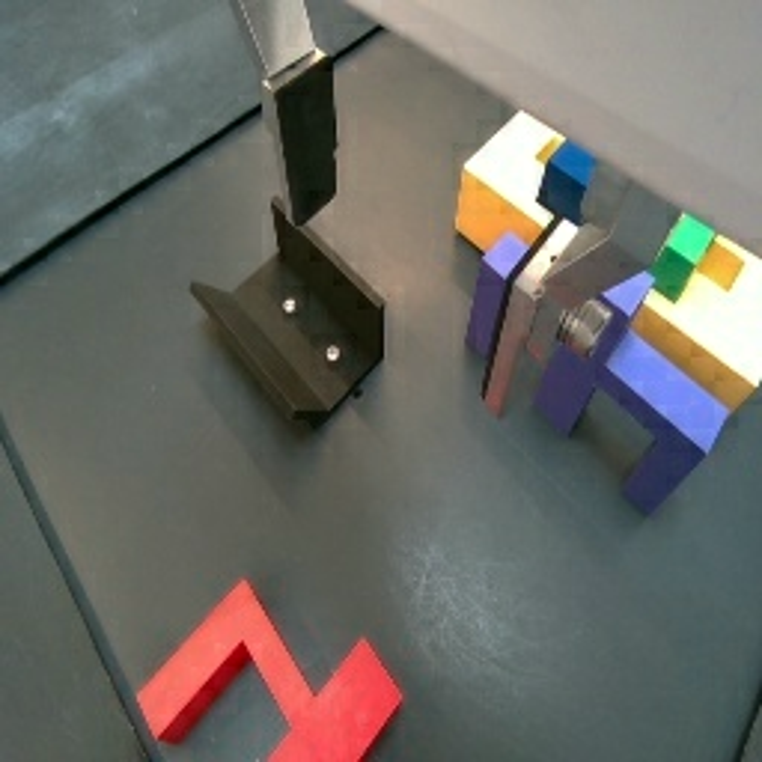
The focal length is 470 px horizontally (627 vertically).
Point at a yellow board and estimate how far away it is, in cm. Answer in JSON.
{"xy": [501, 180], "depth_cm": 36.5}
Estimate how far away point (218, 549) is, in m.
0.295
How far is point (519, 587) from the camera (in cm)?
28.6
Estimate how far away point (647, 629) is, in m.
0.275
